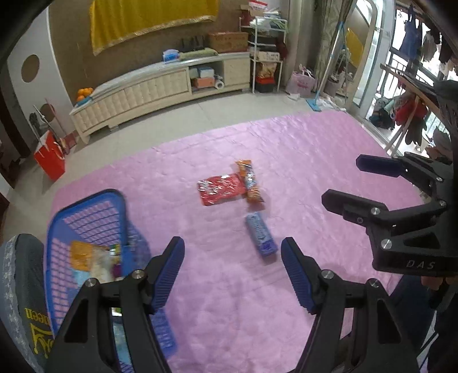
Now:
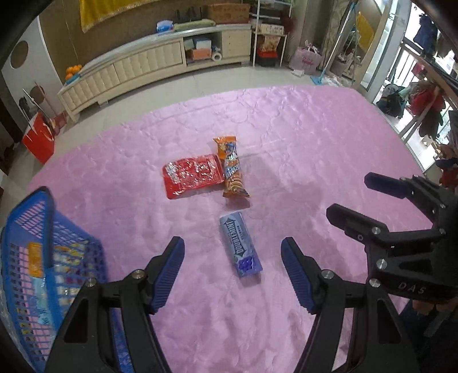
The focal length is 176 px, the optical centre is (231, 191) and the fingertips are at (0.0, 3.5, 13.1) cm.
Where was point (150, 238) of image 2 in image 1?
[192, 234]
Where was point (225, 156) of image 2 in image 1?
[245, 174]
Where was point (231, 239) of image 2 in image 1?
[254, 229]
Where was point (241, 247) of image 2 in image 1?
[262, 234]
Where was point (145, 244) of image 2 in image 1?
[188, 239]
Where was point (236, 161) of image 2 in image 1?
[254, 178]
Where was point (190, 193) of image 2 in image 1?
[222, 201]
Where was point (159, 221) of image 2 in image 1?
[199, 221]
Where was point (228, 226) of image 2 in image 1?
[252, 221]
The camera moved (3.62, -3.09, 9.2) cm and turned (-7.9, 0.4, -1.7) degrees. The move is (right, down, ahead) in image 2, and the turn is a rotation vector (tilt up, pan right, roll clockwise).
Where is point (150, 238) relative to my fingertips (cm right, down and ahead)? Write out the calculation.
Match in image 1: (192, 234)
Lens distortion: too large to triangulate
Estimated depth ~ 21.1 cm
Right of the camera ~ -10.8 cm
Down from the camera ~ 6.2 cm
From the fingertips = (right, down, depth) - fingertips = (-10.8, 6.2, 21.1) - (0.0, 3.5, 13.1) = (-10.8, 2.7, 8.0) cm
Between the fingers? no
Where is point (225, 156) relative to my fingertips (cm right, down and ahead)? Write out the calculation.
Match in image 1: (245, 174)
Lens distortion: small
Corrected for the turn = (245, 174) rotated by (7.9, -0.4, 1.7) degrees = (245, 149)
Disparity in x = 245 - 225 = 20 px
Pixels from centre = 245 - 231 = 14 px
Depth = (focal length * move right - pixels from centre * move ahead) / disparity = (176 * 3.62 - 14 * 9.2) / 20 = (637.12 - 128.8) / 20 = 508.32 / 20 = 25.4 cm
Right of the camera ~ -0.9 cm
Down from the camera ~ -5.2 cm
From the fingertips = (right, down, depth) - fingertips = (-0.9, -5.2, 25.4) - (0.0, 3.5, 13.1) = (-0.9, -8.7, 12.3) cm
Between the fingers? no
